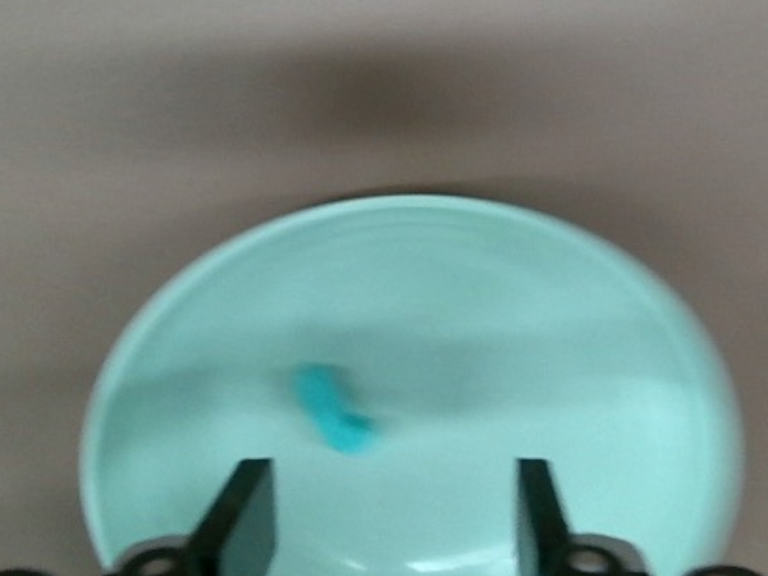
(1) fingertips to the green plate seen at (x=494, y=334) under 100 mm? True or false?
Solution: true
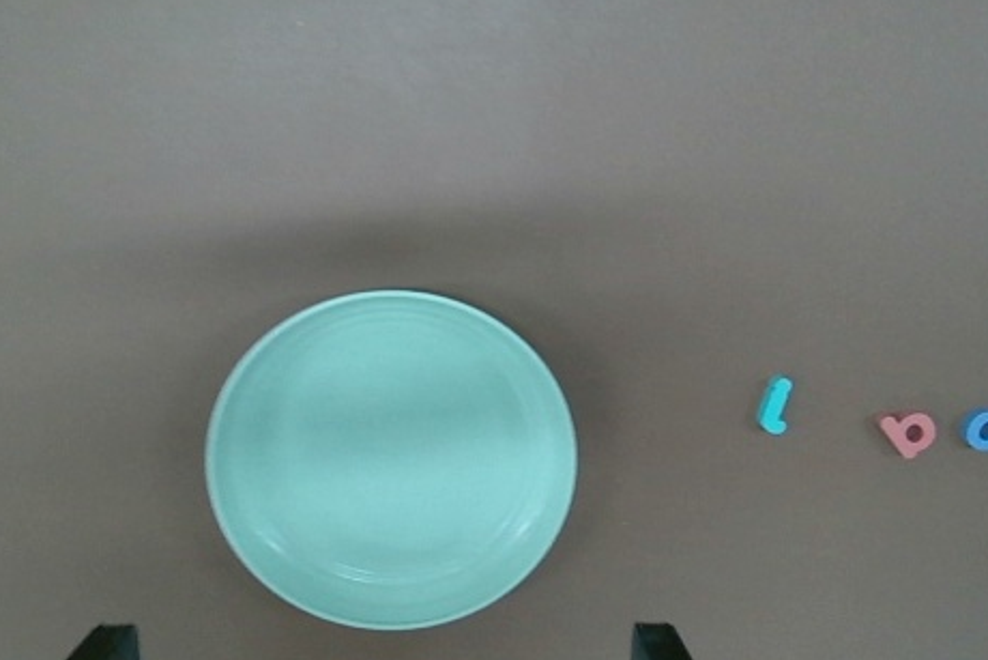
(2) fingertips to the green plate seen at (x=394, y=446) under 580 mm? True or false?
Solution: true
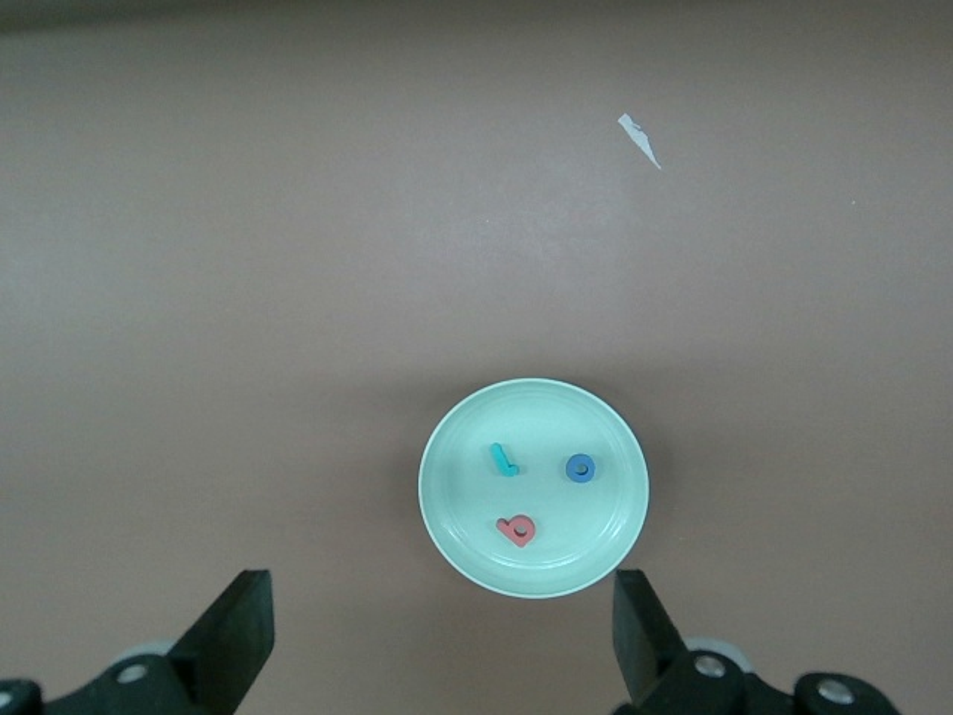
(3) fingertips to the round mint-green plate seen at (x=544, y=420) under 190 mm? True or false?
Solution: false
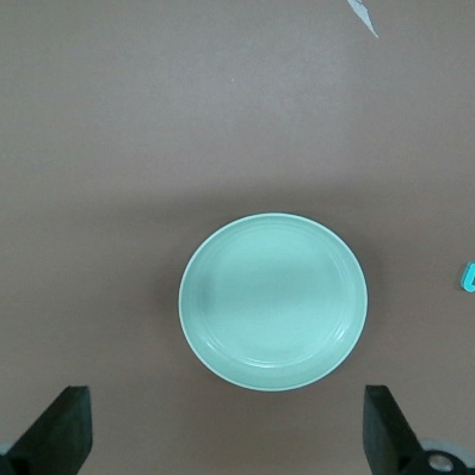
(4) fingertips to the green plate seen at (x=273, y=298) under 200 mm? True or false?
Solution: false
